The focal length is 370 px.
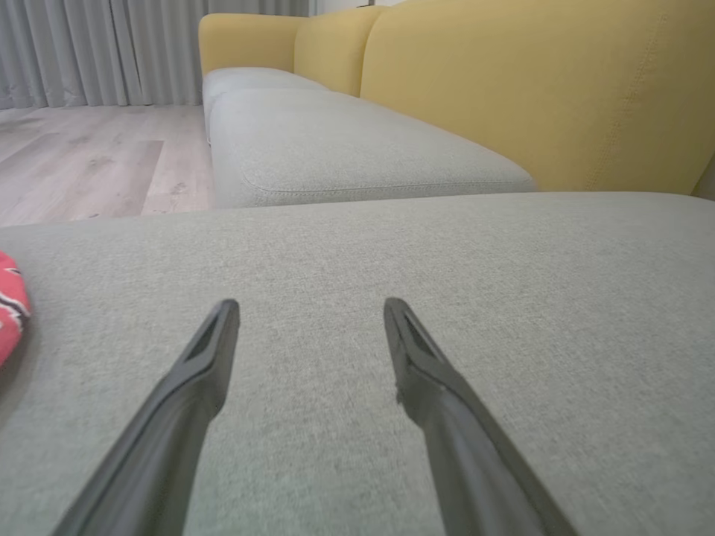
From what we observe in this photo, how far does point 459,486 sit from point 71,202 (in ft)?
5.166

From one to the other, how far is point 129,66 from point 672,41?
356.6 centimetres

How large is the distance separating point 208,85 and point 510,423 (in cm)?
208.6

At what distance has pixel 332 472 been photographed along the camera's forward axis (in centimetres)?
13.5

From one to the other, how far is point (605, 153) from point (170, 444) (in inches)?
31.36

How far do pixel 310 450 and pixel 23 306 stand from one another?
6.45 inches

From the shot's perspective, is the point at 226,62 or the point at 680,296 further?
the point at 226,62

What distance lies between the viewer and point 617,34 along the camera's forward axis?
0.623m

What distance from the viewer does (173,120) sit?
8.317 feet

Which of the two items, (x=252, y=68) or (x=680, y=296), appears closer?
(x=680, y=296)

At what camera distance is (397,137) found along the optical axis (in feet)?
2.430

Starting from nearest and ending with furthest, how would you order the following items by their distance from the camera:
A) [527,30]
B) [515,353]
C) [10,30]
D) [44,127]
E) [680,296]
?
[515,353] < [680,296] < [527,30] < [44,127] < [10,30]

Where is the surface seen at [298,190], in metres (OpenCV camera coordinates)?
(-0.087, -0.113, 0.534)

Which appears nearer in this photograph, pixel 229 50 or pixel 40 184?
pixel 40 184

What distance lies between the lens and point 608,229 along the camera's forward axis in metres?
0.365

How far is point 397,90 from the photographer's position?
4.174 ft

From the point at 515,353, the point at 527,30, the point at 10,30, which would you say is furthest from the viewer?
the point at 10,30

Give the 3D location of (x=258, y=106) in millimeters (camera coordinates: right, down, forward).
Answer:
(-270, -444, 984)

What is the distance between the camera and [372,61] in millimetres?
1433

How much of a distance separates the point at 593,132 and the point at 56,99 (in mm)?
3769

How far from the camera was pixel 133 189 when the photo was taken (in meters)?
1.357

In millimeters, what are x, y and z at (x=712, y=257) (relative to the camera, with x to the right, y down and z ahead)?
(306, -8, 338)

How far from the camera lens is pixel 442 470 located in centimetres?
7.1
